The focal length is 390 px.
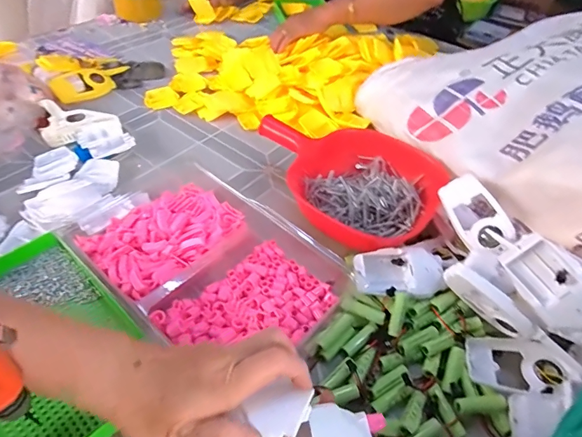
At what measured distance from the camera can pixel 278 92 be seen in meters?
0.75

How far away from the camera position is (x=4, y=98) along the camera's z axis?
64.3cm

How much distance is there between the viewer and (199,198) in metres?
0.55

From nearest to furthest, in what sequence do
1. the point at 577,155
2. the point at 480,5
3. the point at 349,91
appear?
1. the point at 577,155
2. the point at 349,91
3. the point at 480,5

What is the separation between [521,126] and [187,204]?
469mm

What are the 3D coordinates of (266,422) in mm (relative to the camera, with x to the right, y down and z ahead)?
(-17, 144, 274)

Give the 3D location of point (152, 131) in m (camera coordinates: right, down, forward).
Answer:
(-0.251, -0.158, 0.703)

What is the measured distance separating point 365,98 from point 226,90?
26.9cm

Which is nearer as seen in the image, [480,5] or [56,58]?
[56,58]

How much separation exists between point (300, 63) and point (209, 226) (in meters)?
0.46

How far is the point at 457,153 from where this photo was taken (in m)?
0.57

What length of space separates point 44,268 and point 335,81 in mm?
574

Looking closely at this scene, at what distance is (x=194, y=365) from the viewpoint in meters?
0.28

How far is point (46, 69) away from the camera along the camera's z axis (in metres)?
0.75

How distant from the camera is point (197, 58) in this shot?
872 millimetres

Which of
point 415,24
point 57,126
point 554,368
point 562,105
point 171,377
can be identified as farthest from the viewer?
point 415,24

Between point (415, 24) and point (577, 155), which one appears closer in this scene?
point (577, 155)

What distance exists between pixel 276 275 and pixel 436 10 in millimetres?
920

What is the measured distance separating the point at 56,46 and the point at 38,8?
0.45 m

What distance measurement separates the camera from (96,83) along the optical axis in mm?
754

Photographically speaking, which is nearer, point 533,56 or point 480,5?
point 533,56

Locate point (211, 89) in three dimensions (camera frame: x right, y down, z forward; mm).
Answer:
(-157, -256, 768)

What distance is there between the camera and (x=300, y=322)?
444mm
